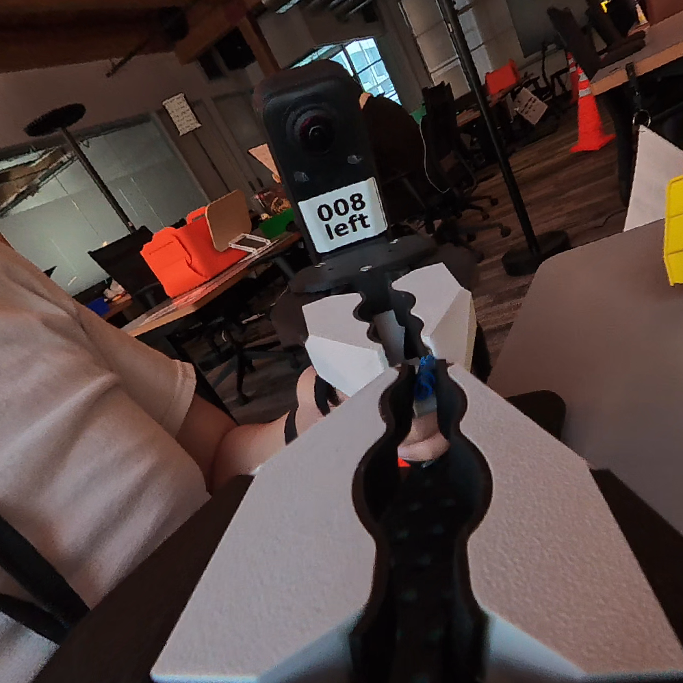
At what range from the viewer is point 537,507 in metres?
0.08

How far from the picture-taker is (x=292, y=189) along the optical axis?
0.28 metres

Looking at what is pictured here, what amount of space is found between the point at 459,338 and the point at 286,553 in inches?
4.47

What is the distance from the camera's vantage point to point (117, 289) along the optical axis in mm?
4173

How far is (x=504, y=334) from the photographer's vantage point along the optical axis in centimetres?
233.7

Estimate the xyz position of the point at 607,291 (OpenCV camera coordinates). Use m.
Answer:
(0.250, -0.046, 0.487)

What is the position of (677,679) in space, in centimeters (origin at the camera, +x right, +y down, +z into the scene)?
(3.9, 3.9, 5.4)

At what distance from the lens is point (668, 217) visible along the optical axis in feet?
1.16

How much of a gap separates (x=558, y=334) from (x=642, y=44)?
5.339 ft

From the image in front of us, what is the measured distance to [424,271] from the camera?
0.24m

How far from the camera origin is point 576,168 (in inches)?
175.20

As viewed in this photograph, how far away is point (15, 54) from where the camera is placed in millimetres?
5750

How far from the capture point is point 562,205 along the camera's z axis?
12.261 ft

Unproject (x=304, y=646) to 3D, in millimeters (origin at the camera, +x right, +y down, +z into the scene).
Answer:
(-4, 37, 64)
